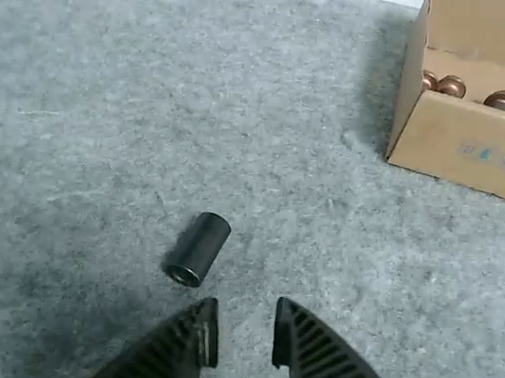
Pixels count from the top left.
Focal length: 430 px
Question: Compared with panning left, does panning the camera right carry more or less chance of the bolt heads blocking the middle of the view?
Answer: More.

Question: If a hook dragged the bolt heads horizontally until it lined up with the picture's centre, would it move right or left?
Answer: Left.

